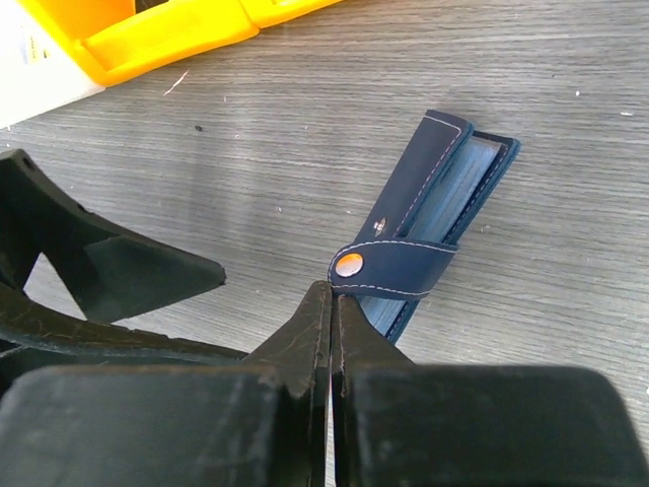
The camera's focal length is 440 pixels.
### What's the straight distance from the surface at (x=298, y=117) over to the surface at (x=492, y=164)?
Just about 13.0cm.

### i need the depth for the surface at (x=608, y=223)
The camera is 18.8cm from the surface at (x=608, y=223).

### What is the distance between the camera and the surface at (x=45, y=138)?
It's about 35.4cm away.

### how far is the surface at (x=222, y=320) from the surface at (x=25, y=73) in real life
My estimate is 20.1cm.

